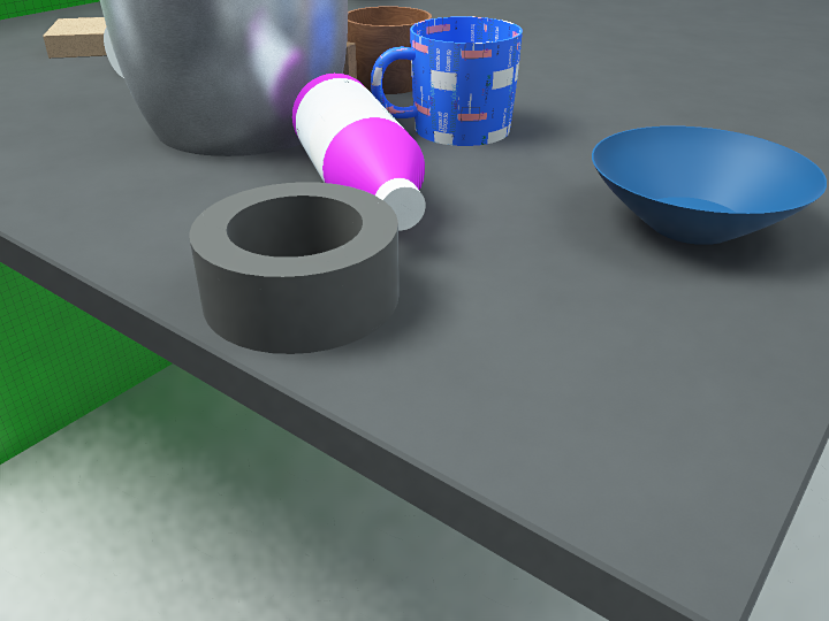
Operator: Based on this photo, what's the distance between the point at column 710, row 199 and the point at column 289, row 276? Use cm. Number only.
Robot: 33.4
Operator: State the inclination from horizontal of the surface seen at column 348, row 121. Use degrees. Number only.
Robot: 23
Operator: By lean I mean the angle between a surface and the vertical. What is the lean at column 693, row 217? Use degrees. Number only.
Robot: 39
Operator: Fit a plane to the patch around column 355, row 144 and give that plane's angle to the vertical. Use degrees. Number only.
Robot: 47
